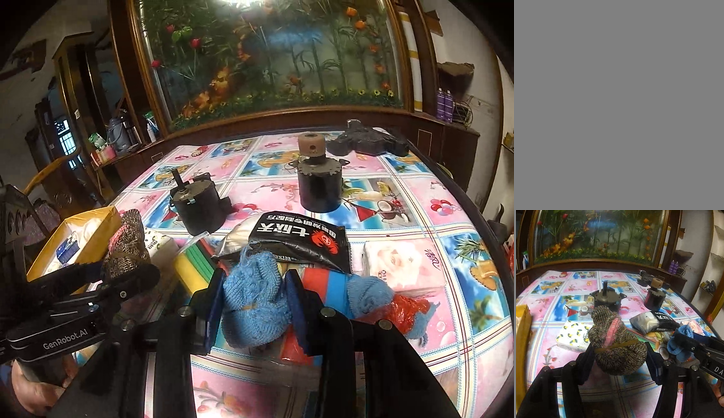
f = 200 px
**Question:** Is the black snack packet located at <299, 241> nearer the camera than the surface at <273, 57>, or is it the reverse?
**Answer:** It looks like the black snack packet located at <299, 241> is nearer.

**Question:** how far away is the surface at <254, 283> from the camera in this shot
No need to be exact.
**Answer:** It's about 11 centimeters away.

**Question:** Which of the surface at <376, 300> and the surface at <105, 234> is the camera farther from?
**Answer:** The surface at <105, 234> is deeper.

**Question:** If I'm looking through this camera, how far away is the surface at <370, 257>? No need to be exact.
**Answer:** Somewhere near 15 centimeters.

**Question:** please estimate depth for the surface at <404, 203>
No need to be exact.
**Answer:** Roughly 22 centimeters.

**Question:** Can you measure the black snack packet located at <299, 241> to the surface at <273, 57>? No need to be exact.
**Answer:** Roughly 132 centimeters.

